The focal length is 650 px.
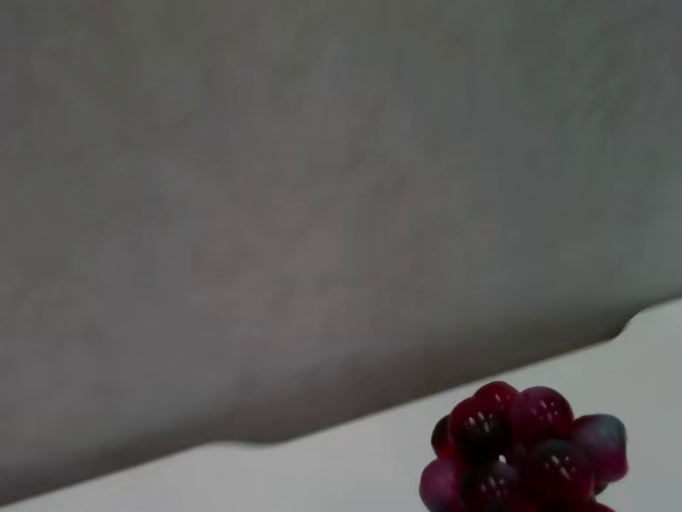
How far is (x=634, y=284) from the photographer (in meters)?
0.584

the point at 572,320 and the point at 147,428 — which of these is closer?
the point at 147,428

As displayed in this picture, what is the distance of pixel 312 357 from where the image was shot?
50.9 centimetres

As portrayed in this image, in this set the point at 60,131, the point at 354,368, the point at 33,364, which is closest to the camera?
the point at 60,131

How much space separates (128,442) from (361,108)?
300mm

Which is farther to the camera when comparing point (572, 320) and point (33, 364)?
point (572, 320)

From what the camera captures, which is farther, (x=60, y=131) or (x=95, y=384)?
(x=95, y=384)

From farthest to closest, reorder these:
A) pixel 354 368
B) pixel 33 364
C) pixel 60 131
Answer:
pixel 354 368 > pixel 33 364 > pixel 60 131

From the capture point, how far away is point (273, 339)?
49.1cm

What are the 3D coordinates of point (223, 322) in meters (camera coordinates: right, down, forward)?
(-0.080, 0.046, 0.471)

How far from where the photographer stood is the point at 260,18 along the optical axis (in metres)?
0.386

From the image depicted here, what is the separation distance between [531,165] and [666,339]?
0.860ft

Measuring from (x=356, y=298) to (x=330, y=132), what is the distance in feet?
0.437

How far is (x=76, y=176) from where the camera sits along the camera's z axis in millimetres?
398

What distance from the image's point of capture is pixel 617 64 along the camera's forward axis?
1.548 ft

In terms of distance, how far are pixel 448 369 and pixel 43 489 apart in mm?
332

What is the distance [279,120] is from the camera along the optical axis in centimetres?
41.7

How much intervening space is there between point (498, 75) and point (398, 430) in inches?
10.29

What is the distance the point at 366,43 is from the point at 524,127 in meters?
0.139

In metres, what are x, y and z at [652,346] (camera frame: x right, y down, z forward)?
(0.301, 0.083, 0.620)

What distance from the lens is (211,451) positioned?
0.456 m

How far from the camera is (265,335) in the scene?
19.18 inches

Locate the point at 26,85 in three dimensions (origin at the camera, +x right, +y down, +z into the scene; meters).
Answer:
(-0.173, -0.097, 0.369)
